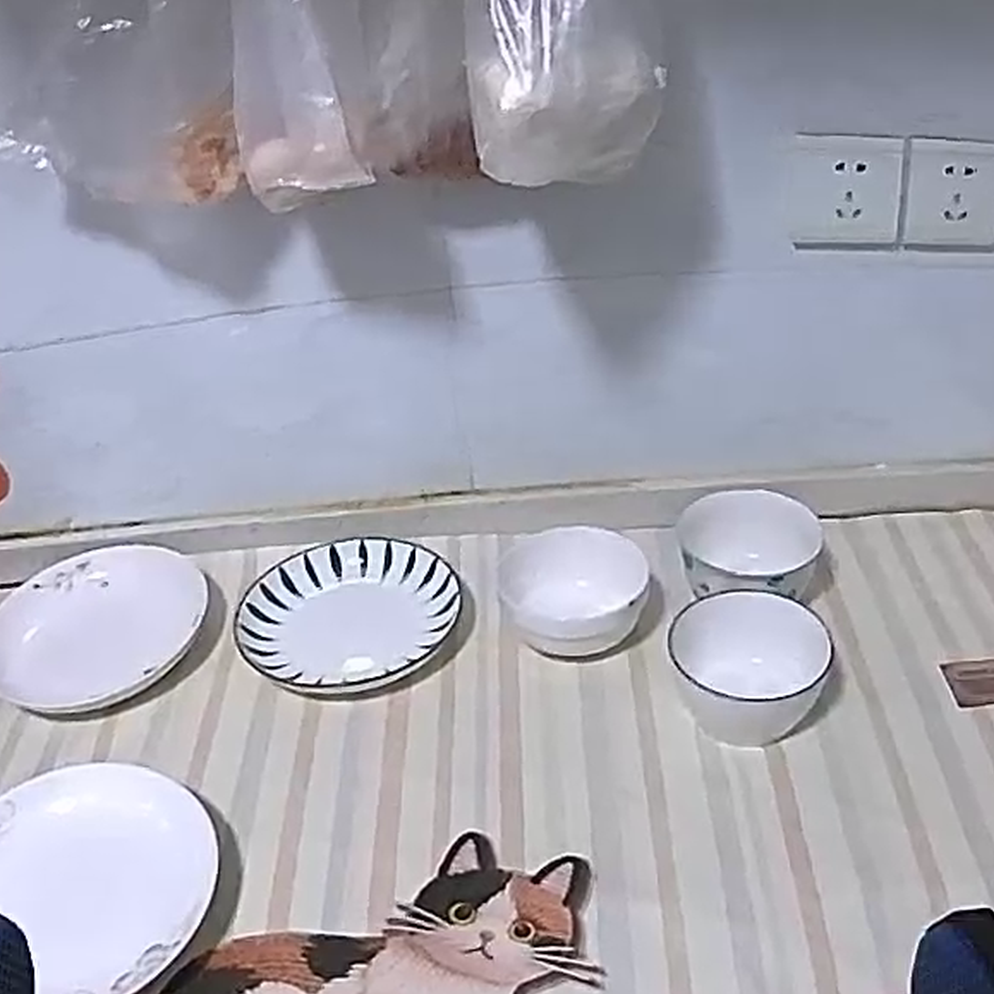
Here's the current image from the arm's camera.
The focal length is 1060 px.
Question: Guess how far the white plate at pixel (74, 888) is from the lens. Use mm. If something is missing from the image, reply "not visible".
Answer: roughly 645 millimetres

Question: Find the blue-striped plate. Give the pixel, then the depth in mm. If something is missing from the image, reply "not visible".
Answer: (349, 615), 838 millimetres

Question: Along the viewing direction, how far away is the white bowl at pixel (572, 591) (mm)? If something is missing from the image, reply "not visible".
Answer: roughly 782 millimetres

